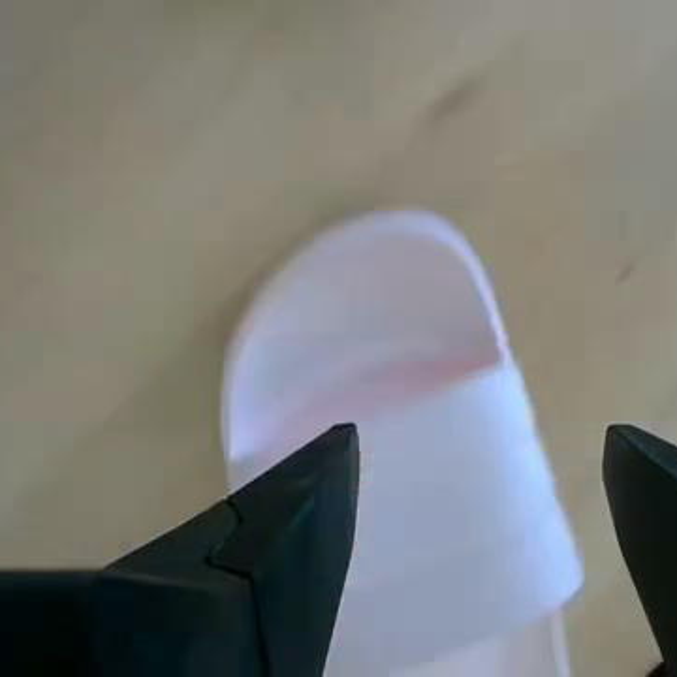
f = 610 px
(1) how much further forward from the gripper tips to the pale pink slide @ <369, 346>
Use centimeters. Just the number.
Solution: 10.8
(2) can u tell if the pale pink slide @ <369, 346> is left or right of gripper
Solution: left
